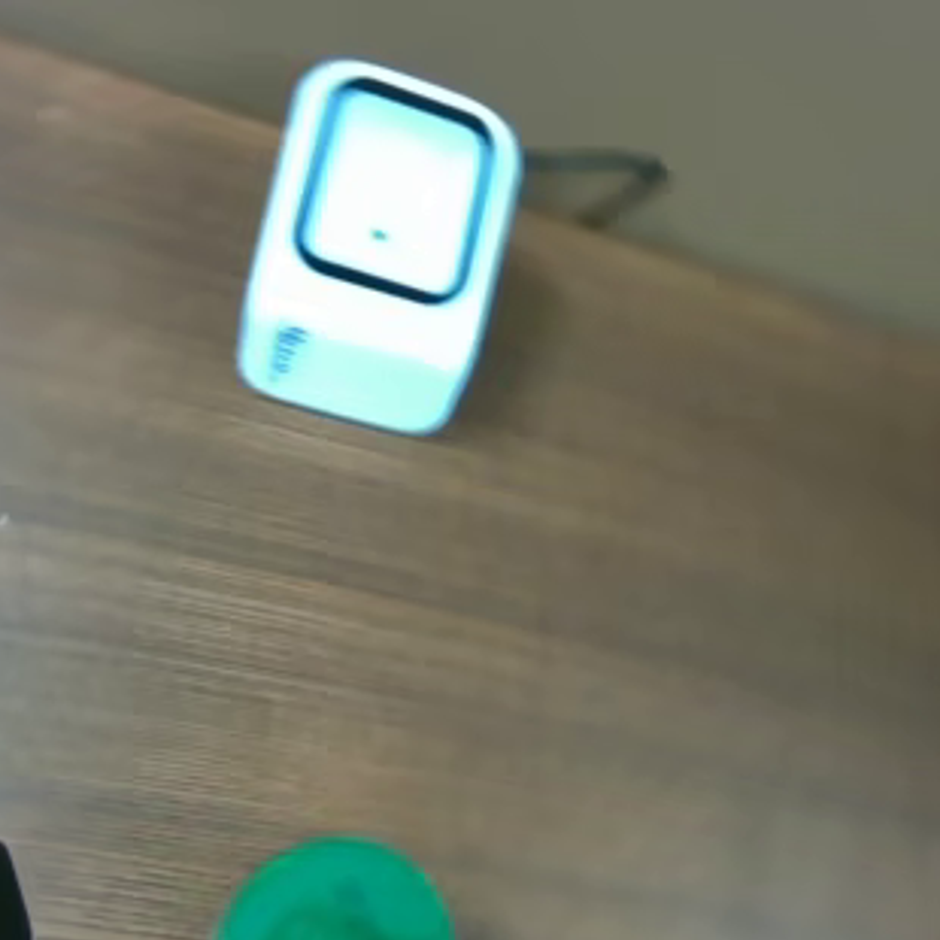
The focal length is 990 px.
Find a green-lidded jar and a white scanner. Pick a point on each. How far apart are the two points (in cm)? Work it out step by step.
Green-lidded jar: pixel (335, 929), depth: about 27.3 cm
White scanner: pixel (389, 210), depth: about 39.1 cm
Offset in the image plane: about 24.1 cm
Depth offset = 39.1 - 27.3 = 11.8 cm
Total distance = sqrt(offset in the image plane^2 + depth offset^2) = sqrt(24.1^2 + 11.8^2) = 26.8 cm
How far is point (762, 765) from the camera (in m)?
0.433
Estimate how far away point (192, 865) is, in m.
0.345
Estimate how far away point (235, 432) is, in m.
0.416
